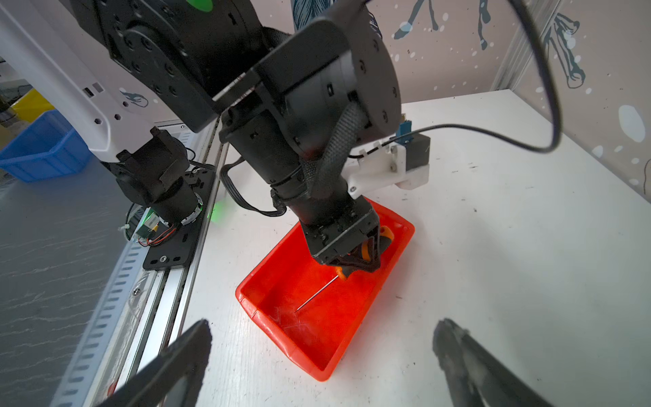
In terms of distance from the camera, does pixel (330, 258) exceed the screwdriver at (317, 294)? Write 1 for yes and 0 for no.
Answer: 0
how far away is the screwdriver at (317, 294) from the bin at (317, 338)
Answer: 1.9 inches
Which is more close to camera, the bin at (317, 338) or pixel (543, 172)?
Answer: The bin at (317, 338)
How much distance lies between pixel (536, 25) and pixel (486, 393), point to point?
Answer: 30.2 inches
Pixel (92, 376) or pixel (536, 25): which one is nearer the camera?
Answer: Pixel (92, 376)
